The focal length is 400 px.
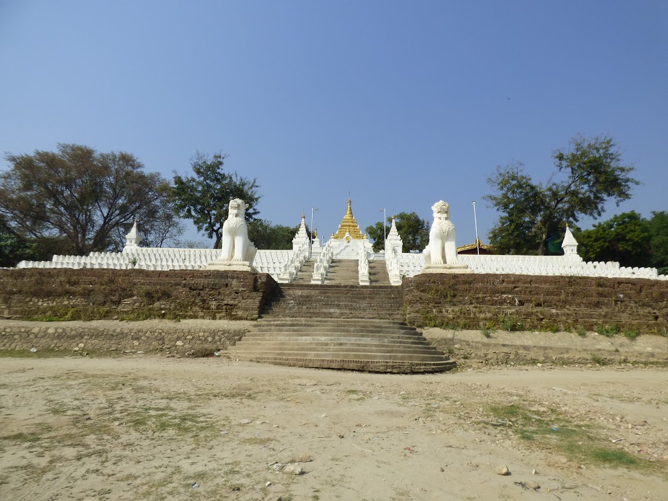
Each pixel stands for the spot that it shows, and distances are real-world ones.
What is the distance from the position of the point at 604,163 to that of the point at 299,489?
32357 millimetres

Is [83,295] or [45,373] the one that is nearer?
[45,373]

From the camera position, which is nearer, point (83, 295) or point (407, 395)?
point (407, 395)

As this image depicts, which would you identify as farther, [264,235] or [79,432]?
[264,235]

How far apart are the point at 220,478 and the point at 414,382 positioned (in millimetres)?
4189

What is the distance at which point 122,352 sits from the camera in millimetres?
8492

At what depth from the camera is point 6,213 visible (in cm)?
2711

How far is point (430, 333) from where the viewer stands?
912 cm

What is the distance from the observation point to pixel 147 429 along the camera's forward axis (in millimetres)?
3812

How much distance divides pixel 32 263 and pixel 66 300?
7472 mm

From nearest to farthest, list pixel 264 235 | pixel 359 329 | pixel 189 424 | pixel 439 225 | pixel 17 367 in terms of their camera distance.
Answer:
pixel 189 424, pixel 17 367, pixel 359 329, pixel 439 225, pixel 264 235

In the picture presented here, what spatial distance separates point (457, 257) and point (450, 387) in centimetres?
660

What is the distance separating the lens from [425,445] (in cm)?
365

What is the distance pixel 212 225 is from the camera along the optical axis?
31375 millimetres

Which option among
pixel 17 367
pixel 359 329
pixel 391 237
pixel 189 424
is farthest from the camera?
pixel 391 237

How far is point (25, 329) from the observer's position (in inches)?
359

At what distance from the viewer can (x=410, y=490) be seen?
2.83m

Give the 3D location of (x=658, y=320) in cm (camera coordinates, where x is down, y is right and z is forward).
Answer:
(166, 771, 960)

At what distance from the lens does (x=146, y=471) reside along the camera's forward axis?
2.97m

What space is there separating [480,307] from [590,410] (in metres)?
4.70

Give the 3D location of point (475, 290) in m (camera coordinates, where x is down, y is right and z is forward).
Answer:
(0.96, 3.42, 9.80)

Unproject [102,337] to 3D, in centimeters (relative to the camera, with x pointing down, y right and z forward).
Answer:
(191, -504, 882)

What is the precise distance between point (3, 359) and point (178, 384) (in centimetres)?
458
